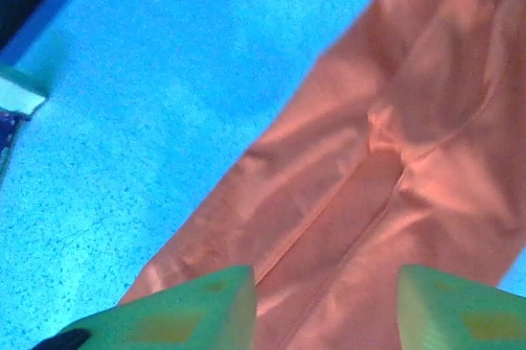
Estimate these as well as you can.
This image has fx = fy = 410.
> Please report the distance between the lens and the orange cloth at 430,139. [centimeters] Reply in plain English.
From where the picture was taken, the orange cloth at 430,139 is about 32.5 centimeters away.
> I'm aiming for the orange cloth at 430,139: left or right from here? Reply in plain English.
With respect to the fingers, the orange cloth at 430,139 is located on the right.
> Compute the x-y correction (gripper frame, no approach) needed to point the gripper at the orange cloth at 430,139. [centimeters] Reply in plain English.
Aligning the claw with the orange cloth at 430,139 in the gripper's frame takes 8.6 centimeters right and 7.6 centimeters down.
